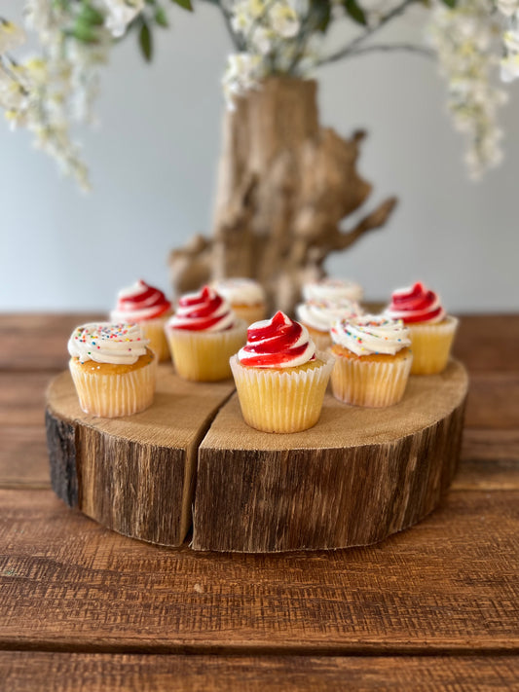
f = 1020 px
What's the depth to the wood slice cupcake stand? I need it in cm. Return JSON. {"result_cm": 69.5}
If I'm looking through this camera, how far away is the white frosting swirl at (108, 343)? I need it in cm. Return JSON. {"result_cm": 75.3}
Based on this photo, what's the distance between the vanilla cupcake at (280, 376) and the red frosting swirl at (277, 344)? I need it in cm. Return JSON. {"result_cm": 2.3}
